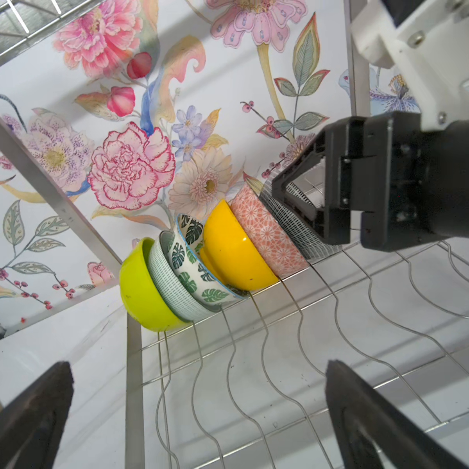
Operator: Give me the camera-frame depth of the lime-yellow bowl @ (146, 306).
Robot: approximately 278 mm
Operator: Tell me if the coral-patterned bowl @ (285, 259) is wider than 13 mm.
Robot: yes
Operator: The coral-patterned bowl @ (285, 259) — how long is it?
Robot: approximately 99 mm
